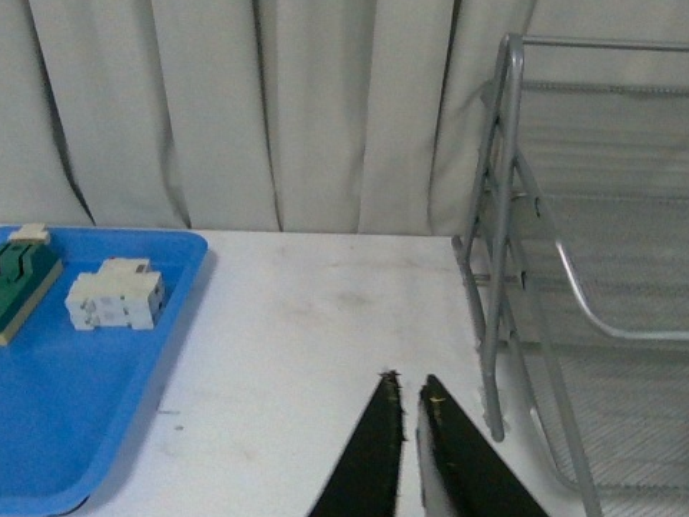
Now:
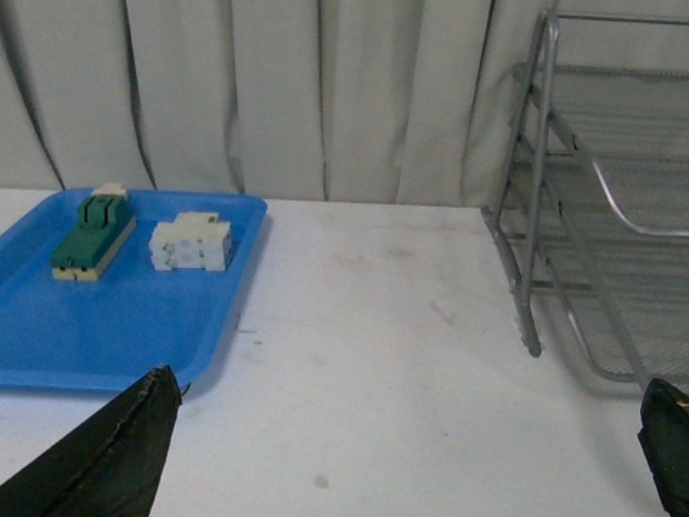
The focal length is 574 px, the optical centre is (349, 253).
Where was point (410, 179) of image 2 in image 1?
[371, 209]
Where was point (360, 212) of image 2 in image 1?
[316, 246]
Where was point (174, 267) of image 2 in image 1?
[96, 325]
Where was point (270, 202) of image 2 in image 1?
[215, 237]
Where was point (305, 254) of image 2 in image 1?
[248, 303]
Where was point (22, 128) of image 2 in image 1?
out of view
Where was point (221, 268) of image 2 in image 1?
[149, 326]
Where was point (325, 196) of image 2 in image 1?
[280, 227]
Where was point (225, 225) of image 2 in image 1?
[154, 276]
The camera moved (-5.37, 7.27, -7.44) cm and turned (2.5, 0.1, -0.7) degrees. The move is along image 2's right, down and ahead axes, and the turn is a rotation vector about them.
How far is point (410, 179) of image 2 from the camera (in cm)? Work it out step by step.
Match in image 1: (371, 209)
Lens distortion: small
Without the rotation = (371, 209) rotated by (-2.5, -0.1, 0.7) degrees = (370, 234)
Parallax in y = 234 - 179 = 55 px
Pixels from centre = 234 - 253 = -19 px
Depth = (focal length * move down - pixels from centre * move ahead) / parallax = (574 * 7.27 - (-19) * (-7.44)) / 55 = (4172.98 - 141.36) / 55 = 4031.62 / 55 = 73.3 cm
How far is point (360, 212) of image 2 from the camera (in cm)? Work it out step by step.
Match in image 1: (316, 246)
Lens distortion: small
Without the rotation = (316, 246) rotated by (-2.5, -0.1, 0.7) degrees = (315, 271)
Parallax in y = 271 - 212 = 59 px
Pixels from centre = 271 - 253 = 18 px
Depth = (focal length * move down - pixels from centre * move ahead) / parallax = (574 * 7.27 - 18 * (-7.44)) / 59 = (4172.98 - (-133.92)) / 59 = 4306.9 / 59 = 73.0 cm
